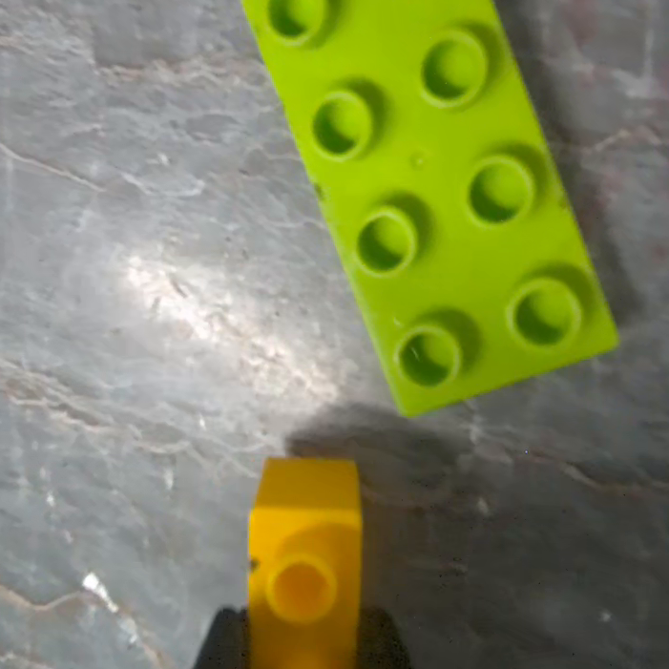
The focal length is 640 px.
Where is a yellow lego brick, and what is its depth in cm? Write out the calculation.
Pixel: (304, 515)
Opposite edges: (247, 603), (359, 605)
Size in pixels = √((359 − 247)² + (605 − 603)²) = 112 px
Actual size ≈ 1.5 cm
Distance = focal length × actual size ÷ size in pixels = 640 × 1.5 ÷ 112 = 8.6 cm
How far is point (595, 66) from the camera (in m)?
0.086
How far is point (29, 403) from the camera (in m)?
0.122
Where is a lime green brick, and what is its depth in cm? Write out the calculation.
Pixel: (375, 22)
Opposite edges: (315, 189), (530, 107)
Size in pixels = √((530 − 315)² + (189 − 107)²) = 230 px
Actual size ≈ 2.9 cm
Distance = focal length × actual size ÷ size in pixels = 640 × 2.9 ÷ 230 = 8.1 cm
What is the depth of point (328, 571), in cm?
8.3
